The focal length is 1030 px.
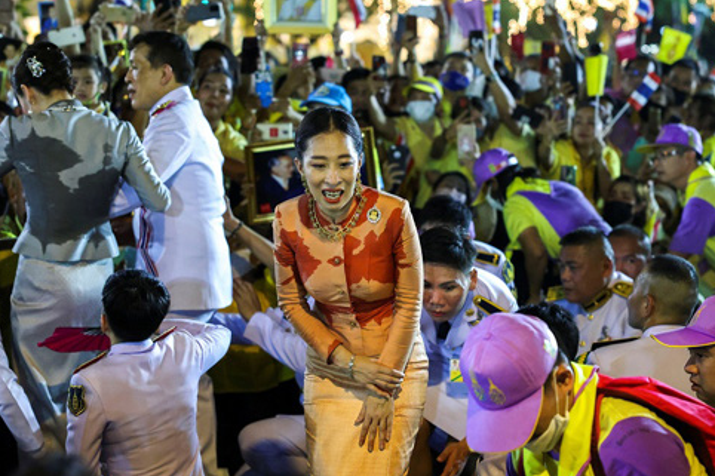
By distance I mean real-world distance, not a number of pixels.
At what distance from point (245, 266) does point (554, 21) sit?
17.1ft

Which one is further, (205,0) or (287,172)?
(205,0)

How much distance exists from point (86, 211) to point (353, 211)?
4.53 ft

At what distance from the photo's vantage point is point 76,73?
5.79 metres

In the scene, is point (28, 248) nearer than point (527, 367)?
No

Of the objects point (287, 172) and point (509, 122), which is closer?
point (287, 172)

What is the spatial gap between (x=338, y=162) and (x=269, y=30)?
15.2 feet

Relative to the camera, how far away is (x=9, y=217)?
558 cm

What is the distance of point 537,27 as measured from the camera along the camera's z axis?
84.2 feet

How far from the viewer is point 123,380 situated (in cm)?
361

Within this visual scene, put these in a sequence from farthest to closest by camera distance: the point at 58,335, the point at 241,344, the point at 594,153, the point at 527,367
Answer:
the point at 594,153 → the point at 241,344 → the point at 58,335 → the point at 527,367

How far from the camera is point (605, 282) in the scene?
17.6 feet

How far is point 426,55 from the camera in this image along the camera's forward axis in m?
32.3

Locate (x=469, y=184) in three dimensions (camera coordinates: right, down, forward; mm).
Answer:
(806, -384, 7436)

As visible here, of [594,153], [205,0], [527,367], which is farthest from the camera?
[594,153]

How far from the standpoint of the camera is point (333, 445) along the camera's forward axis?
3579mm

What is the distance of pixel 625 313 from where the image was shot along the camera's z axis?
522 centimetres

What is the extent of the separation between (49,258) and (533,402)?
2499 mm

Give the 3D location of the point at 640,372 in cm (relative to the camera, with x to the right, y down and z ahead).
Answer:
(110, 53, 403)

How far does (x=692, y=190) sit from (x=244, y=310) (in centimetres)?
303

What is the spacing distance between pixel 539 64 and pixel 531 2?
17.4 metres

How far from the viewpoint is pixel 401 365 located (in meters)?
3.52

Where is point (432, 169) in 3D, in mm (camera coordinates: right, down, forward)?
(593, -541, 8176)
